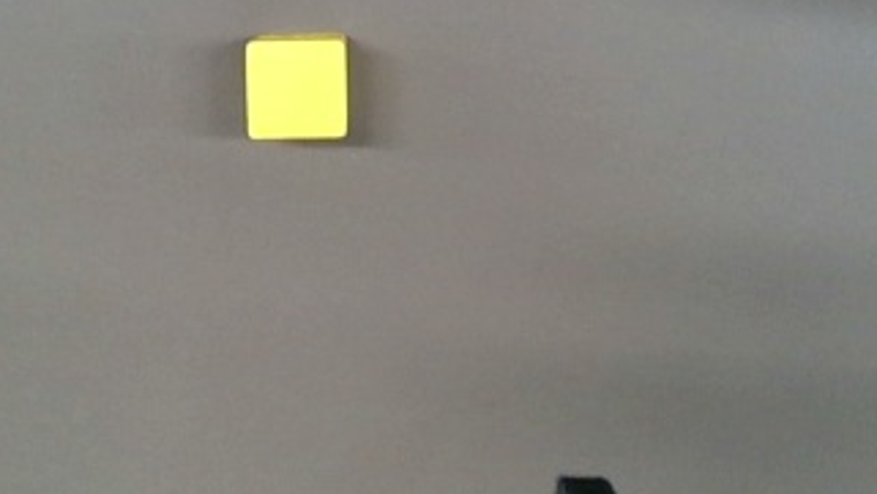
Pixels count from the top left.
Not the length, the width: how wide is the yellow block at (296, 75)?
About 4.9 cm
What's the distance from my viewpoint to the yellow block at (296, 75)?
About 52.3 cm
